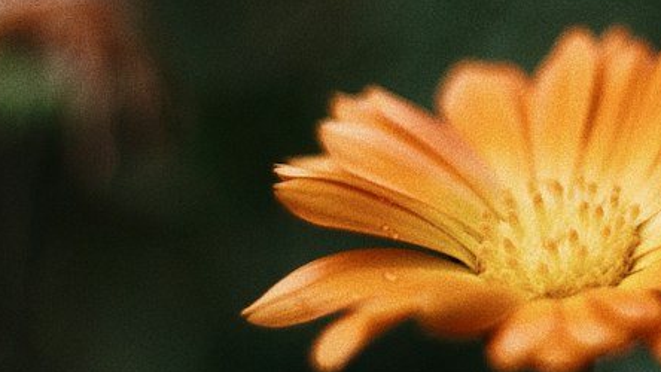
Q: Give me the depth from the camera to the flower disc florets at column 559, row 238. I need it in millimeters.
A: ~185 mm.
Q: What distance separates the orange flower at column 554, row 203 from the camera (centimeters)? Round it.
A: ~19 cm.
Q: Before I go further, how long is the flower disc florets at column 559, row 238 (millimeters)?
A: ~15 mm.
